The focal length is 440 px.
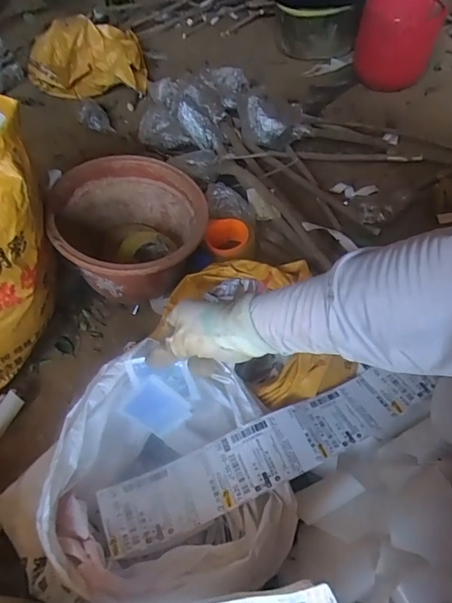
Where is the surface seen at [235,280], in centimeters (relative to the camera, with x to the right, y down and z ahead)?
(1.6, -3.6, 74.2)

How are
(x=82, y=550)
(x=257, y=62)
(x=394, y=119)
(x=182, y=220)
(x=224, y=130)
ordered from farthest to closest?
(x=257, y=62)
(x=394, y=119)
(x=224, y=130)
(x=182, y=220)
(x=82, y=550)

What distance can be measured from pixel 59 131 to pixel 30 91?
0.840ft

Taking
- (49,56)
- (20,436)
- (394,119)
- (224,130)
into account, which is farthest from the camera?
(49,56)

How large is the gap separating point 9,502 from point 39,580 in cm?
13.5

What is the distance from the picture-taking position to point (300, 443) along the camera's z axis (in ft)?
1.72

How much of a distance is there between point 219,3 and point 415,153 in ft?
3.62

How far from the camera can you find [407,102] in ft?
3.63

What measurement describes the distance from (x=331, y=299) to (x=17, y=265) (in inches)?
17.34

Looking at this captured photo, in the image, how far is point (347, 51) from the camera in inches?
51.83

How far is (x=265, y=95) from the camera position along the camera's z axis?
3.147ft

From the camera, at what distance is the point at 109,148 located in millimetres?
1154

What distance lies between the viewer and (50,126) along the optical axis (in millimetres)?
1295

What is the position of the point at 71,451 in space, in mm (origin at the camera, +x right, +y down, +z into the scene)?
(-174, 169, 496)

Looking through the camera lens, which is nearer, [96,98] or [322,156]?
[322,156]

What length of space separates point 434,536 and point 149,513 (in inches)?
12.07

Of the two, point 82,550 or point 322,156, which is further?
point 322,156

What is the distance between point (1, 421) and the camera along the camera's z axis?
0.68m

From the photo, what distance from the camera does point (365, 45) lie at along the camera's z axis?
114.9cm

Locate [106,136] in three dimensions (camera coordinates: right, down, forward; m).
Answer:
(-0.316, -0.437, 1.163)

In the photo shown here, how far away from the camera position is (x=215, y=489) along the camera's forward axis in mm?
499

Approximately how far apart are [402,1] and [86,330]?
1018 mm

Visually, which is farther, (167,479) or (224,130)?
(224,130)
